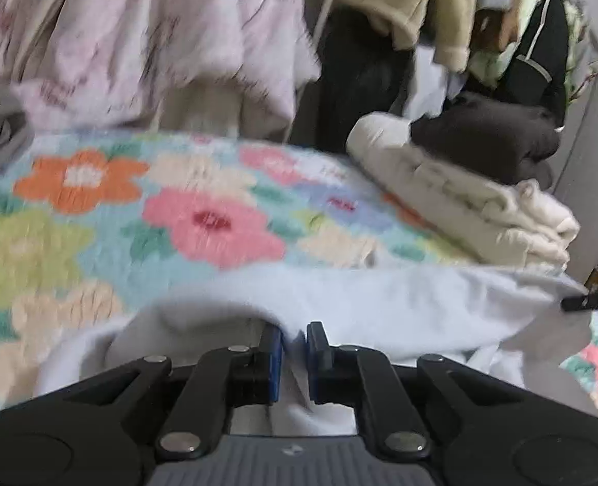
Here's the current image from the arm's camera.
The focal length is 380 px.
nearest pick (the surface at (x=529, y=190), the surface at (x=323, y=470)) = the surface at (x=323, y=470)
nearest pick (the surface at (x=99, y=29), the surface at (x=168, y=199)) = the surface at (x=168, y=199)
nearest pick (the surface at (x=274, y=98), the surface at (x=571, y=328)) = the surface at (x=571, y=328)
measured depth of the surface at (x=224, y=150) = 0.656 m
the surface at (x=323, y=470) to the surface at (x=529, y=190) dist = 0.589 m
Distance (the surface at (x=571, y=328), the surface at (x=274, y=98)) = 0.767 m
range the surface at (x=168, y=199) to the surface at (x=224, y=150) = 0.249 m
